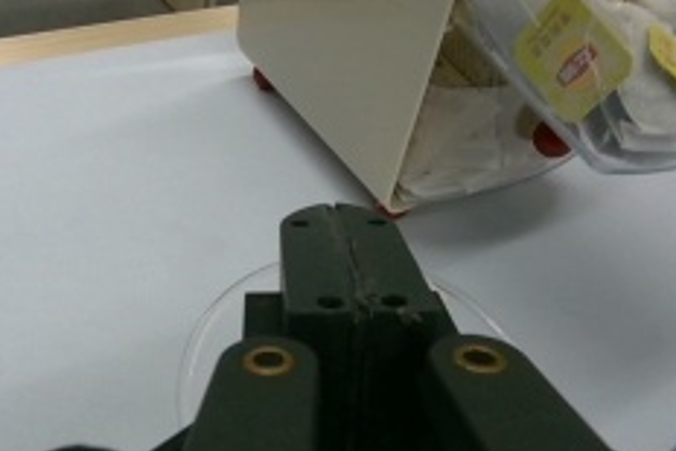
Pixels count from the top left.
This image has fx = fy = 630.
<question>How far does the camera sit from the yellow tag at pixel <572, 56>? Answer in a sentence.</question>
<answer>Seen from the camera, the yellow tag at pixel <572, 56> lies at a depth of 183 mm.</answer>
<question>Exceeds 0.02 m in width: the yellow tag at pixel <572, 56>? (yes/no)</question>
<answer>yes</answer>
